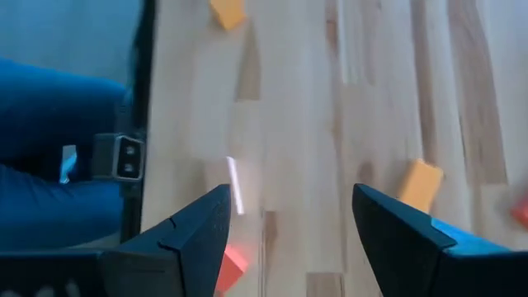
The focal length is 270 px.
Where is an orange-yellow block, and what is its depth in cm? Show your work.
Pixel: (424, 177)
Opposite edges: (405, 178), (436, 191)
Span in pixels = sqrt((436 - 405)**2 + (191 - 178)**2) = 34 px
Physical span ~ 3.4 cm
Depth = focal length * physical span / span in pixels = 270 * 3.4 / 34 = 27.0 cm
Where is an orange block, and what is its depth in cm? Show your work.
Pixel: (228, 17)
Opposite edges: (214, 14), (245, 14)
Span in pixels = 245 - 214 = 31 px
Physical span ~ 3.7 cm
Depth = focal length * physical span / span in pixels = 270 * 3.7 / 31 = 32.2 cm
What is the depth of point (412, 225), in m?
0.070
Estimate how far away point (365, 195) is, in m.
0.093
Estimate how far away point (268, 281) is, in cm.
28.1
